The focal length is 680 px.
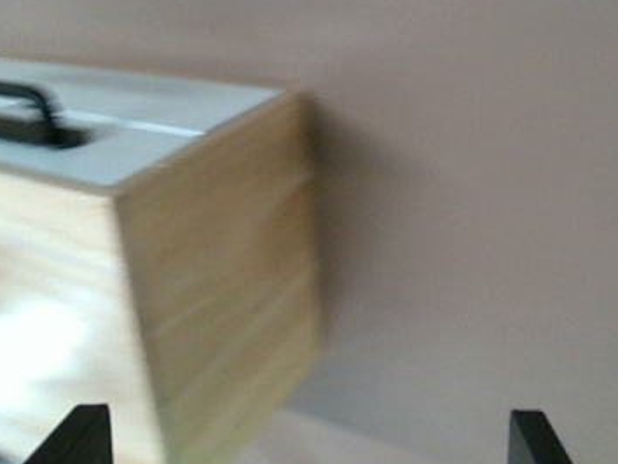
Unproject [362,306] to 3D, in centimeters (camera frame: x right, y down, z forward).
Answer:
(4.7, 6.4, 59.4)

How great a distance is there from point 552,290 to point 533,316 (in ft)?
0.097

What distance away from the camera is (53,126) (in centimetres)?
44.5

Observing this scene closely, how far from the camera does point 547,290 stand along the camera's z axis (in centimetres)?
49.4

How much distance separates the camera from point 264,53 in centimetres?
52.1

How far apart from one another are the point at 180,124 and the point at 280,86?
0.317 feet

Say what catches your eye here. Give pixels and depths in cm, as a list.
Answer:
- box (215,314): 48.2 cm

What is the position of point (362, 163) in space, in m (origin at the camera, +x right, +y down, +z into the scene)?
(0.042, -0.054, 0.523)

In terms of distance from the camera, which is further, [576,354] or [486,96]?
[576,354]

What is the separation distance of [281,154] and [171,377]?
17.9 centimetres

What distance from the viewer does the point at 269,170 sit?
50.6 cm

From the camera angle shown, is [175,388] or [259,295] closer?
[175,388]

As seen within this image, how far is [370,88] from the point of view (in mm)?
489

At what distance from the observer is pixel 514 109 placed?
0.441 m

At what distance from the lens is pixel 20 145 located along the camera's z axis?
45.1cm

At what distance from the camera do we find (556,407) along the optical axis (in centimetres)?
54.0

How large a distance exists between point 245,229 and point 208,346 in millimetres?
85

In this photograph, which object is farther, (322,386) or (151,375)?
(322,386)
